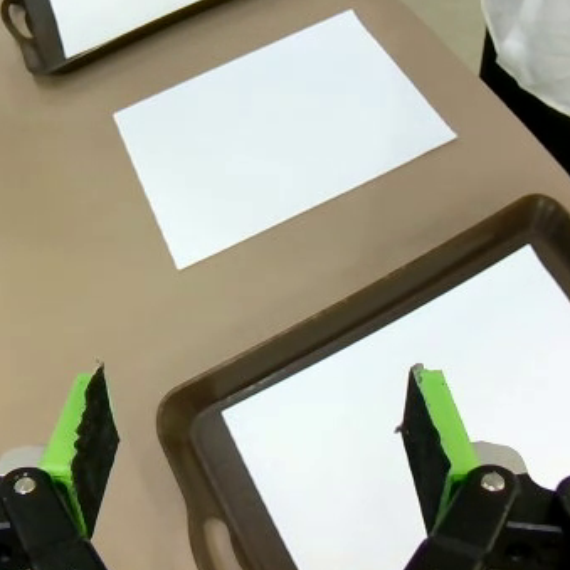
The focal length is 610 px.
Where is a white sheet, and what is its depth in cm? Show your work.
Pixel: (279, 130)
Edge pixels: (145, 193), (403, 73)
Size in pixels = √((403 - 145)² + (193 - 73)²) = 285 px
Actual size ≈ 29.4 cm
Depth = focal length · actual size / size in pixels = 610 · 29.4 / 285 = 62.9 cm
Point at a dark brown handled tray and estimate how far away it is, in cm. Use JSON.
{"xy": [202, 453], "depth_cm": 45.1}
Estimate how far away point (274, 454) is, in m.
0.443
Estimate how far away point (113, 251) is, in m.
0.562
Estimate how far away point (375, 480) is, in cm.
42.0
